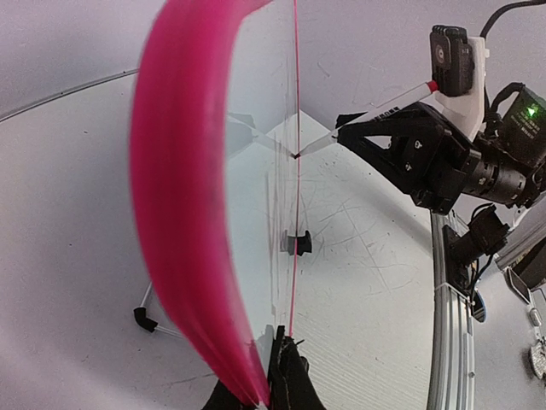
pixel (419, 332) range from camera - 372 millimetres
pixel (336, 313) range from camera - 336 millimetres
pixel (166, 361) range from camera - 217 millimetres
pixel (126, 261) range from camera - 261 millimetres
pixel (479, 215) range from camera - 476 millimetres
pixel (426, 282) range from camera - 463 millimetres
